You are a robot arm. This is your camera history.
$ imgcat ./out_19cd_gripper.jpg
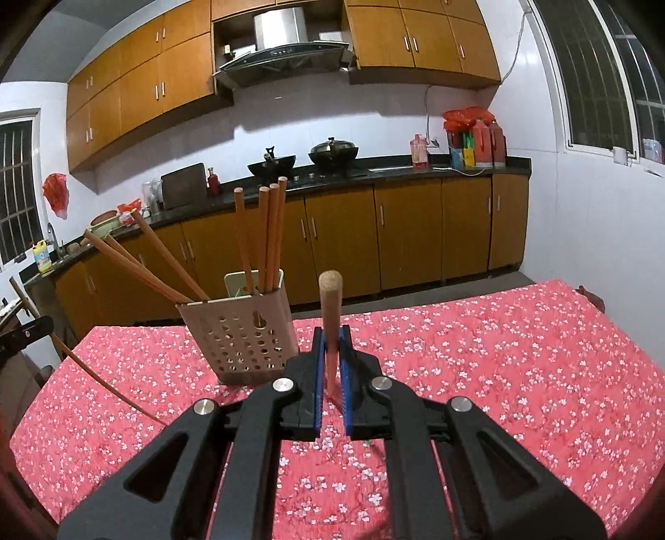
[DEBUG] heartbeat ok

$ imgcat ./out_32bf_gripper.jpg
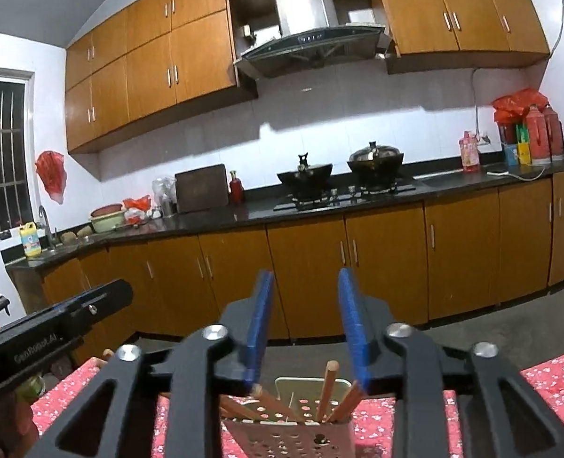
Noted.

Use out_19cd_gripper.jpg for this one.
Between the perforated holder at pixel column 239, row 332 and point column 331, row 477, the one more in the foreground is point column 331, row 477.
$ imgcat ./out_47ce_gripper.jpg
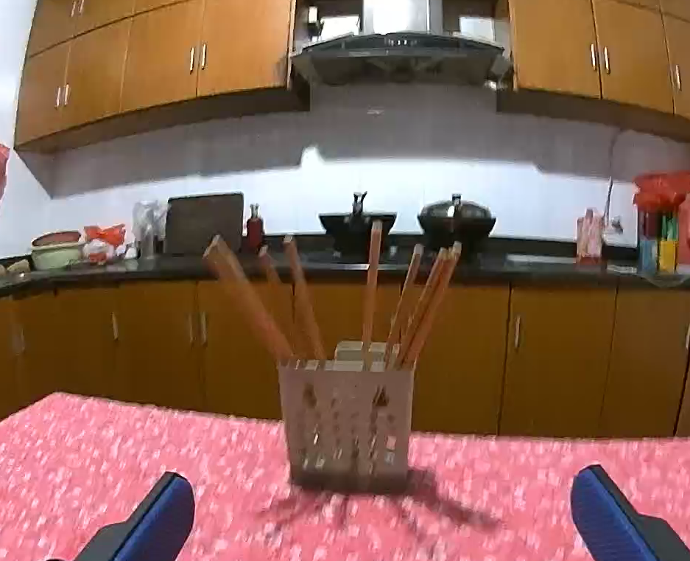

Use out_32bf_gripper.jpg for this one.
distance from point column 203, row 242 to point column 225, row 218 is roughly 180mm
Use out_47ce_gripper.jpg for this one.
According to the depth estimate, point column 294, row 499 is 425mm from the camera.
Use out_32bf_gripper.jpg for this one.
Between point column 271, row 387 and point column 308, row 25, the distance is 1938mm.
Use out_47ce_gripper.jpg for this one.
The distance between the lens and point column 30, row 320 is 1601mm.
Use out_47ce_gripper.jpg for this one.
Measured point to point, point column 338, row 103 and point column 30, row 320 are 1694mm apart.
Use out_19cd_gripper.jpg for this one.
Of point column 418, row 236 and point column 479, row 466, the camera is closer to point column 479, row 466.
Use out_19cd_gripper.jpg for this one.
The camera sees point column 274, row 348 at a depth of 300mm.
